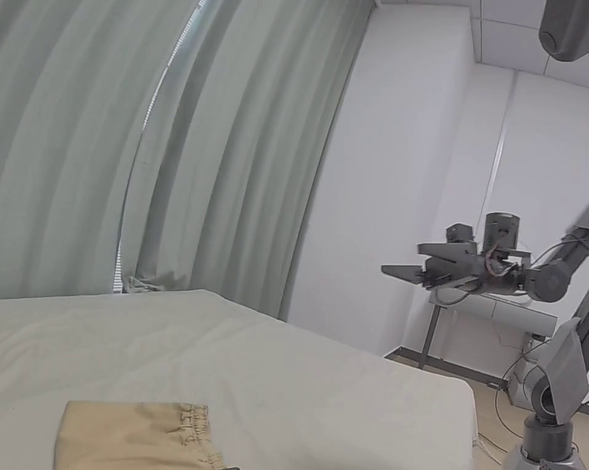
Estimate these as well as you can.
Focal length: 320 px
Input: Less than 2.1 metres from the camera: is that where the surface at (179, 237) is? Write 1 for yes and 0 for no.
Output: 1
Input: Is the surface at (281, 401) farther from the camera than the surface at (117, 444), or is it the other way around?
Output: surface at (281, 401)
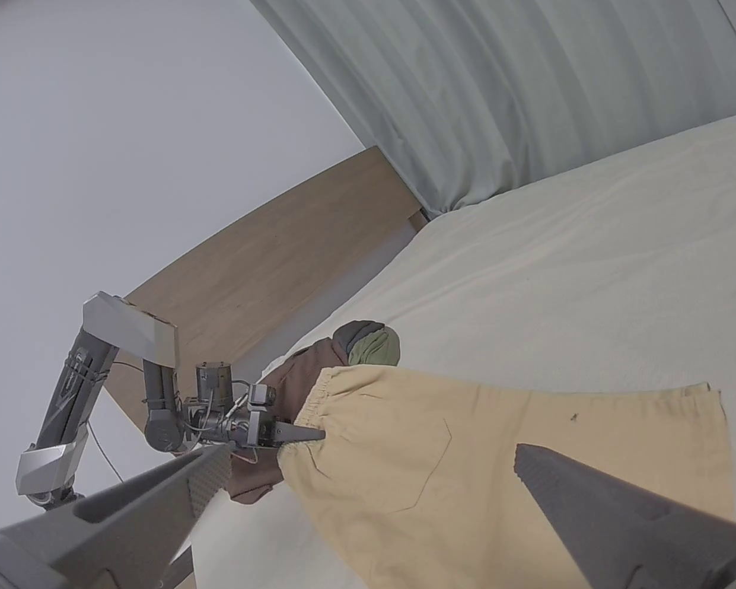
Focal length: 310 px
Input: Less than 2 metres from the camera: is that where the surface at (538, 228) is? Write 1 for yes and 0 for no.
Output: 1
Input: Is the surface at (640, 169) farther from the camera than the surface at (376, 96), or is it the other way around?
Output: surface at (376, 96)
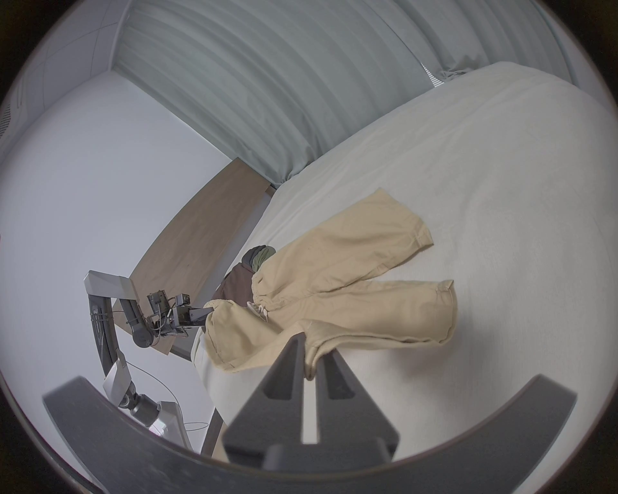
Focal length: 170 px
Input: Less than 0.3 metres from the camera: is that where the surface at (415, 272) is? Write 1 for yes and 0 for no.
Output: 1
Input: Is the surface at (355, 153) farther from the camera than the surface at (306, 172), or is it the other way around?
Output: surface at (306, 172)
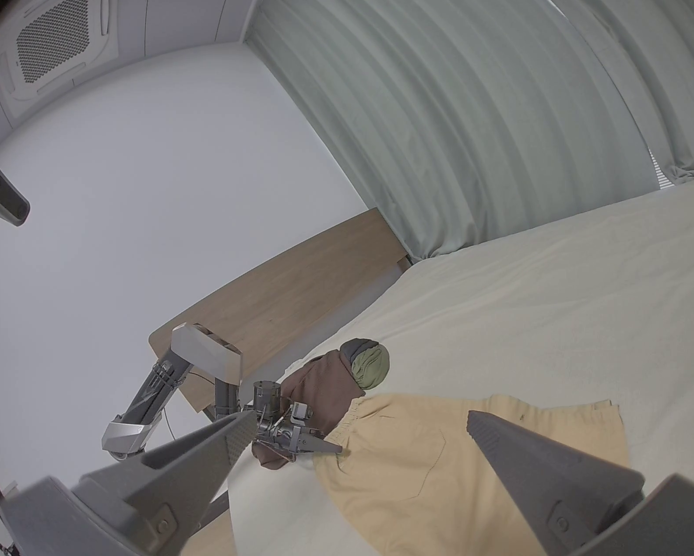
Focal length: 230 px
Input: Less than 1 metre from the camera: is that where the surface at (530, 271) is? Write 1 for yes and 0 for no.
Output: 1
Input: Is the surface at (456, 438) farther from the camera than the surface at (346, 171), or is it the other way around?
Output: surface at (346, 171)
